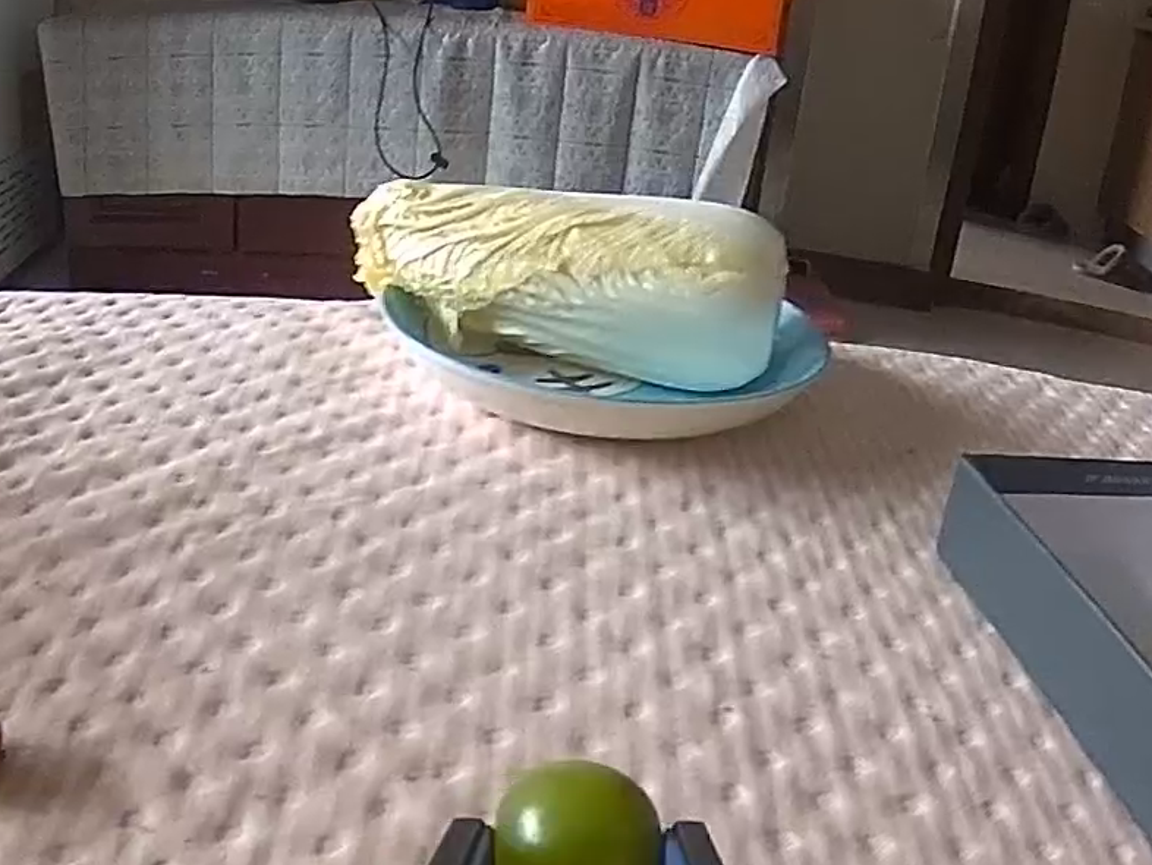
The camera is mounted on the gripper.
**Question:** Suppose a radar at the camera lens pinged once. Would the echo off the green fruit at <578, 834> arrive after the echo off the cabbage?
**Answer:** no

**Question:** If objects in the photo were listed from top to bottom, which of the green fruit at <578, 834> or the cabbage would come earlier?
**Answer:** the cabbage

